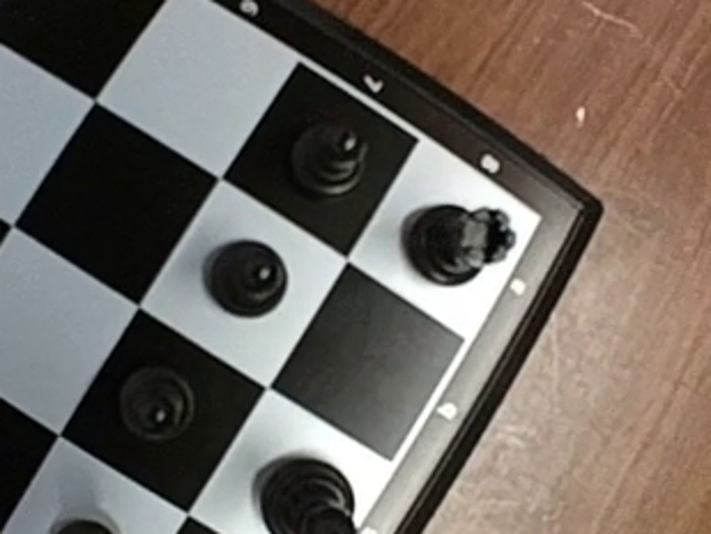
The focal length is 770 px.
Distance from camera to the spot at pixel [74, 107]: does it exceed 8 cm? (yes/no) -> yes
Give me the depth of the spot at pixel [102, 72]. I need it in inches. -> Close to 6.1 in.
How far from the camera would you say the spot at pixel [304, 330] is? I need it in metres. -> 0.160 m, roughly.
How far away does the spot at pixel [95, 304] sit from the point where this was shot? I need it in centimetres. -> Roughly 15.1 cm from the viewpoint.
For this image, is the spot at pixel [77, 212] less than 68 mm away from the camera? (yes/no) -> no
